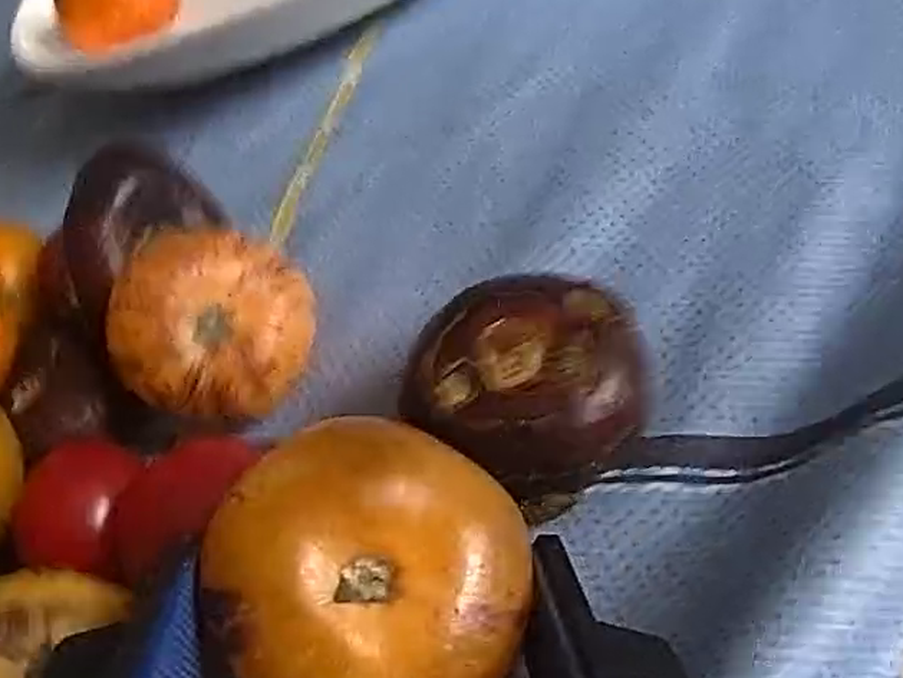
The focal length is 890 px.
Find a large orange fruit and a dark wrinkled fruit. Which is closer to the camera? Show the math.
Large orange fruit: pixel (371, 579), depth ~ 10.6 cm
Dark wrinkled fruit: pixel (529, 385), depth ~ 13.1 cm
Depths: 10.6 < 13.1
Closer to the camera: large orange fruit
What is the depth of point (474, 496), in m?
0.11
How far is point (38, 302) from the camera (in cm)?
21.1
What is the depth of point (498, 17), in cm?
23.0
